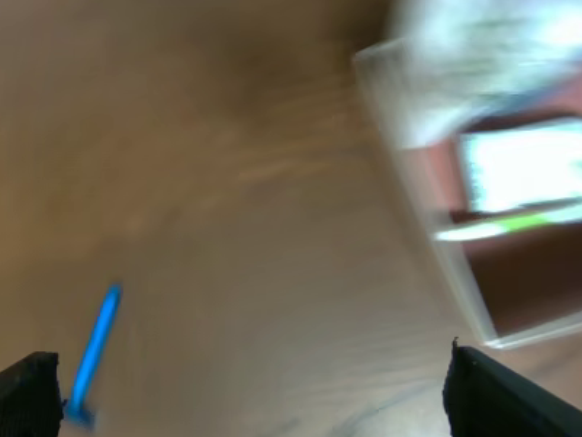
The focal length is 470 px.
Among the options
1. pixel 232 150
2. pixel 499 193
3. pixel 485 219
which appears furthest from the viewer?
pixel 232 150

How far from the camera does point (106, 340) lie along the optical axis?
391 millimetres

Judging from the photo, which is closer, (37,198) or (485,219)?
(485,219)

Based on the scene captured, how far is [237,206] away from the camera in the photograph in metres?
0.389

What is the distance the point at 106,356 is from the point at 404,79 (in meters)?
0.336

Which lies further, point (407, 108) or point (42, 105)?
point (42, 105)

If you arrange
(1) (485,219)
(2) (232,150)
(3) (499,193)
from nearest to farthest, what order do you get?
(3) (499,193) → (1) (485,219) → (2) (232,150)

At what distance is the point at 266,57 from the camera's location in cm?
39.7

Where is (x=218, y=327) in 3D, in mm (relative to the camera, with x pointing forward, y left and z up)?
(383, 60, -89)

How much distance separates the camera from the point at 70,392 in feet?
1.280

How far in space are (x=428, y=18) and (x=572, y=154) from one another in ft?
0.487

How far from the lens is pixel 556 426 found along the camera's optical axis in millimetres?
68

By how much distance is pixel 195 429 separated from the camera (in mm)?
378

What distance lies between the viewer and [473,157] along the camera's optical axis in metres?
0.345

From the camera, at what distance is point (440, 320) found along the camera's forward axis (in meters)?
0.368

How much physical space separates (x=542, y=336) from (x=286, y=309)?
0.186 m

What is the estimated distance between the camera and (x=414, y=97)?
378mm

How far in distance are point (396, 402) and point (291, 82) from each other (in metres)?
0.266

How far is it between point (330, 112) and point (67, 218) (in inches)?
9.71

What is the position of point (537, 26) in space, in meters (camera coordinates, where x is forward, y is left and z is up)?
(0.373, -0.186, 0.146)

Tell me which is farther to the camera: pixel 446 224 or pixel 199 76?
pixel 199 76

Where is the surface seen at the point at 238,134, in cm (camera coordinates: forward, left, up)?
(39.4, 4.5, 7.1)

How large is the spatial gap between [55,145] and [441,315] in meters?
0.357
